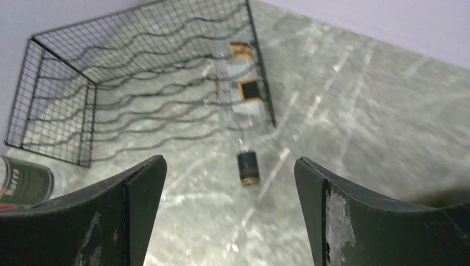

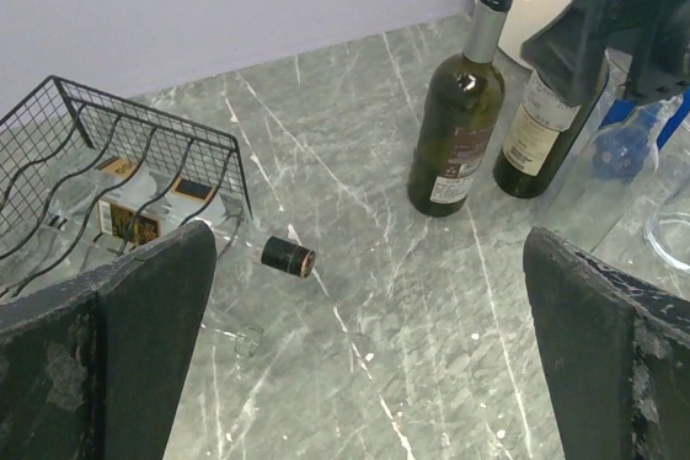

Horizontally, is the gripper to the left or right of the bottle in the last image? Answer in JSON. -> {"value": "left"}
